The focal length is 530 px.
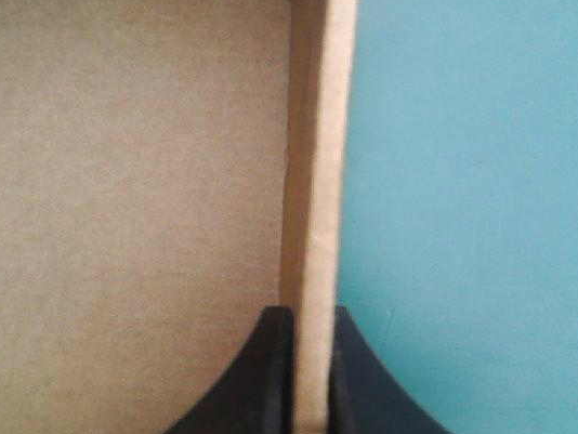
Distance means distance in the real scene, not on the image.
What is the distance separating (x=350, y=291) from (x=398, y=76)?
76 millimetres

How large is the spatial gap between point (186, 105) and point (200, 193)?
0.094 feet

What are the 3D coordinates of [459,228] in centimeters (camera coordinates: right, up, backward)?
(5.7, -0.4, -17.7)

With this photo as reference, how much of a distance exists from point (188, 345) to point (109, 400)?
2.9 cm

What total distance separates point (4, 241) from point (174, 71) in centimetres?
7.6

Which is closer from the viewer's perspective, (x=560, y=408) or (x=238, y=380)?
(x=238, y=380)

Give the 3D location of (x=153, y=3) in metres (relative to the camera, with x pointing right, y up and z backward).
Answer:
(-0.044, 0.069, -0.174)

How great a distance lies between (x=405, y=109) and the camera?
183mm

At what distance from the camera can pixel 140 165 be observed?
0.172 metres

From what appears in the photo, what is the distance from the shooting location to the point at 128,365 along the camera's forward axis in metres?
0.169

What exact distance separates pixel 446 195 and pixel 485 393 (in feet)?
0.211

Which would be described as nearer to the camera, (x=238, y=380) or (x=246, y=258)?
(x=238, y=380)

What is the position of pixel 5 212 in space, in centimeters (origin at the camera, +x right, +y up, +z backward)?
(-8.9, 0.1, -17.2)

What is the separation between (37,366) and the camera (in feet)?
0.557

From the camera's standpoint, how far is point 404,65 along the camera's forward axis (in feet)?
0.607

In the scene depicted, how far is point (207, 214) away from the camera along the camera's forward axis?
0.171 metres

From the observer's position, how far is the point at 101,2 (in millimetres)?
174

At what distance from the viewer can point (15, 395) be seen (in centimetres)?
16.9

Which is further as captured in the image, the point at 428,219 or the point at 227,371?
the point at 428,219

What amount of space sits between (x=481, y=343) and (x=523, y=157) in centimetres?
6.3

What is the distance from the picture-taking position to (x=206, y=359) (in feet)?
0.551
